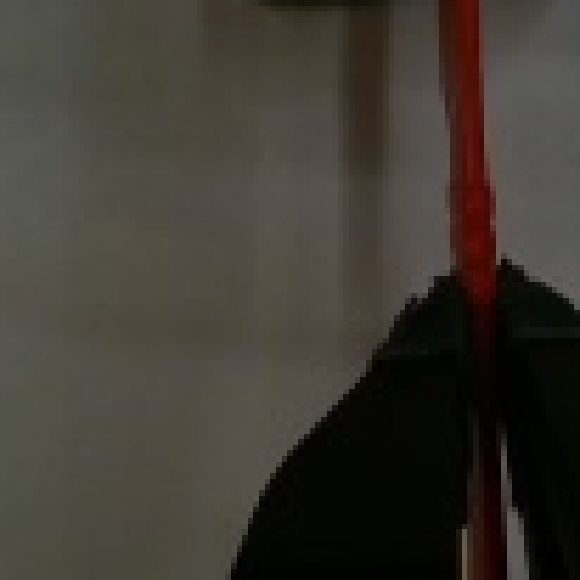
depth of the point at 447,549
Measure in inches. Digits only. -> 3.0
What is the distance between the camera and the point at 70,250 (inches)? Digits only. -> 9.1
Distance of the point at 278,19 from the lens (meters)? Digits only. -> 0.212
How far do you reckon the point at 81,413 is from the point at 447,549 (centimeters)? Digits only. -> 17.4
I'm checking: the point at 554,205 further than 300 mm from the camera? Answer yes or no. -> no
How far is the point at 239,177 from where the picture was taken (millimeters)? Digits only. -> 219
